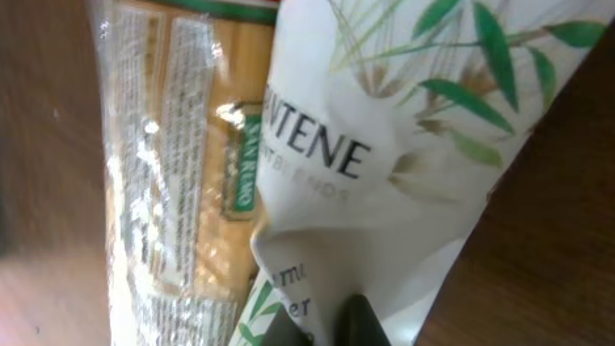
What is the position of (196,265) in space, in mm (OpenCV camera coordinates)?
(-31, 26, 121)

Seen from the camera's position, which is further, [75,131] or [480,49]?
[75,131]

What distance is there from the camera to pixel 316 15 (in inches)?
2.95

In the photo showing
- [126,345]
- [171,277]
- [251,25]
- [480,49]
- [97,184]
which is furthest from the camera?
[97,184]

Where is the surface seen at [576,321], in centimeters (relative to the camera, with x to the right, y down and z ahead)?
(5.7, 3.2, 8.8)

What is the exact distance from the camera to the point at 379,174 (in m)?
0.079

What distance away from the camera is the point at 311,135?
0.079 m

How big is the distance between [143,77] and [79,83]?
6.59 inches

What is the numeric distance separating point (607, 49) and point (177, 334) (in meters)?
0.131

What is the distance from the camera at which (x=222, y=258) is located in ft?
0.391

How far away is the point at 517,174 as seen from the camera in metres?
0.092

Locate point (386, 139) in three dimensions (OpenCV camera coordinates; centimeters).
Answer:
(1.4, -0.6, 7.7)

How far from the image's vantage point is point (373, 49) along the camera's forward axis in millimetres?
72

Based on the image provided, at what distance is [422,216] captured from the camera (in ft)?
0.278

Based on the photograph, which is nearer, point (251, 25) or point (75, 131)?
point (251, 25)

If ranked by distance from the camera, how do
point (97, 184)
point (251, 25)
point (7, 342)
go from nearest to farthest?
point (251, 25), point (97, 184), point (7, 342)

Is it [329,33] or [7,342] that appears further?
[7,342]

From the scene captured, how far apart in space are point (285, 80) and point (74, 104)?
220mm

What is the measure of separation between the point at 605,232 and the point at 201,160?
92 mm

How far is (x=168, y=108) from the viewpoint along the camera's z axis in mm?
106

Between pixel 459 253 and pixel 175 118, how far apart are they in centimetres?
7.8

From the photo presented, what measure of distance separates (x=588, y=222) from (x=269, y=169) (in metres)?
0.065

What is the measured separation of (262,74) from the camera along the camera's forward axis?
100mm
